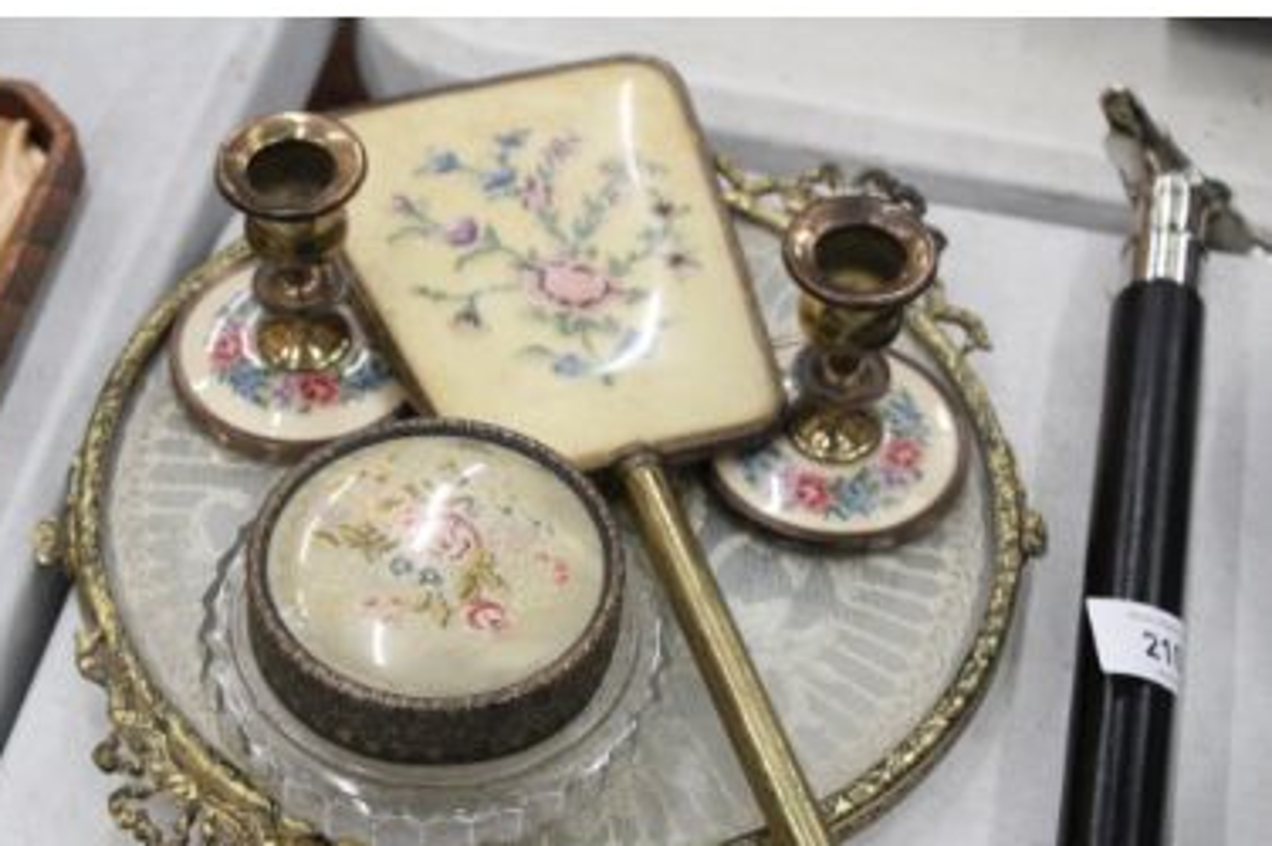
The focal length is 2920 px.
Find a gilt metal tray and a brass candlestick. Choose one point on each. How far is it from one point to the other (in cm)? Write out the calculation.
Gilt metal tray: pixel (681, 766), depth ≈ 77.9 cm
Brass candlestick: pixel (854, 387), depth ≈ 82.0 cm
Difference in the image plane ≈ 11.5 cm
Depth difference = 82.0 − 77.9 = 4.1 cm
Total distance = √(difference in the image plane² + depth difference²) = √(11.5² + 4.1²) = 12.2 cm
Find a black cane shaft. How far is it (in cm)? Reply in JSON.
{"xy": [1124, 708], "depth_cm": 79.0}
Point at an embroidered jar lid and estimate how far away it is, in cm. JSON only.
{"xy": [434, 590], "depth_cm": 74.0}
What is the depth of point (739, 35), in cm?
100.4
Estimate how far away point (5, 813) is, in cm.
80.0
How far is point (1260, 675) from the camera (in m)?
0.839
